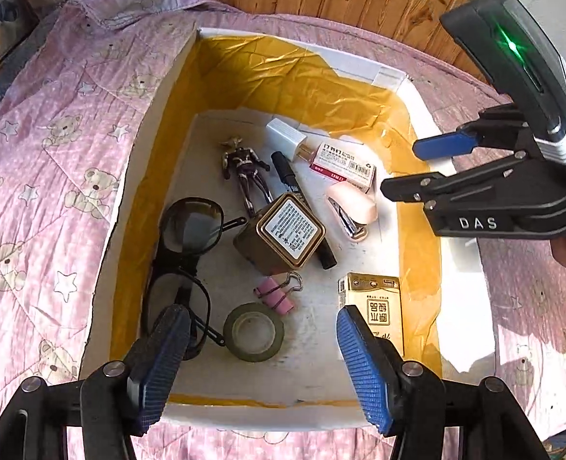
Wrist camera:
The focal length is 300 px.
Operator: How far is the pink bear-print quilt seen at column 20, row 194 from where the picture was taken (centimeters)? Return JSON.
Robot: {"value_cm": 23}
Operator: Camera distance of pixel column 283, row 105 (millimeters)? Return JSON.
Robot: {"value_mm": 321}
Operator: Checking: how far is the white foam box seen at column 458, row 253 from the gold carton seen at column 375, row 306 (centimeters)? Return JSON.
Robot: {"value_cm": 9}
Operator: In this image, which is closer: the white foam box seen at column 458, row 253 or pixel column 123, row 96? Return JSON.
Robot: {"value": "white foam box seen at column 458, row 253"}
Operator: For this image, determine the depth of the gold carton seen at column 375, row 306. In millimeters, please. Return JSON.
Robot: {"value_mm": 241}
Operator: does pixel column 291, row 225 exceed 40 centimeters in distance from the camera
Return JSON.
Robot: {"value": false}
